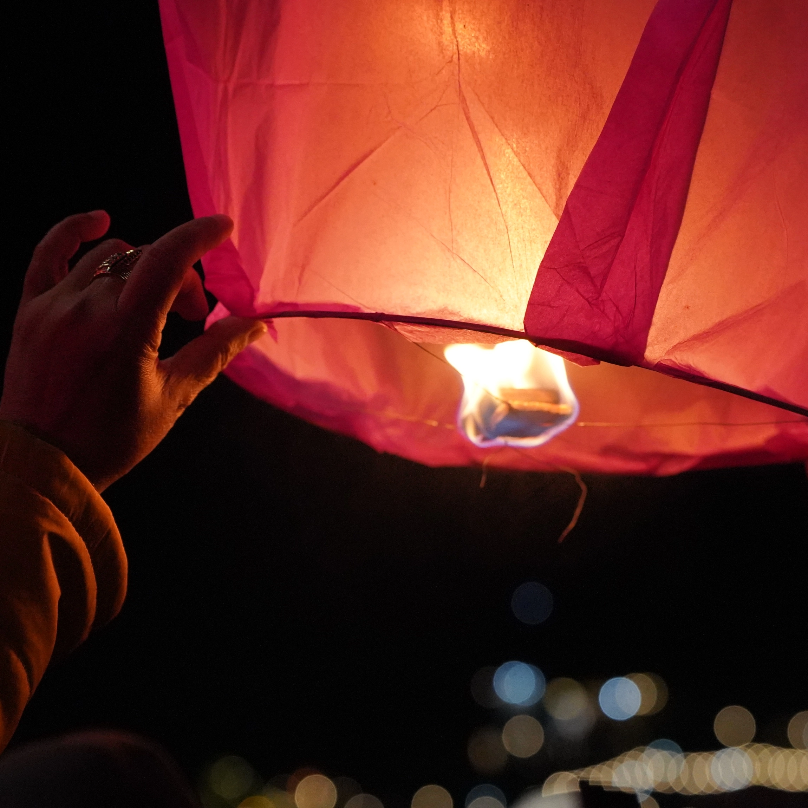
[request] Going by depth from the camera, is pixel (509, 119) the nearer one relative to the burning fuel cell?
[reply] Yes
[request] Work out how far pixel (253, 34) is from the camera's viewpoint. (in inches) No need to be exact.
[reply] About 25 inches
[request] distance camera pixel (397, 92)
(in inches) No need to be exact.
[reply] About 24 inches
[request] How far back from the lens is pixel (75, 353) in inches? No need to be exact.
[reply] About 26 inches
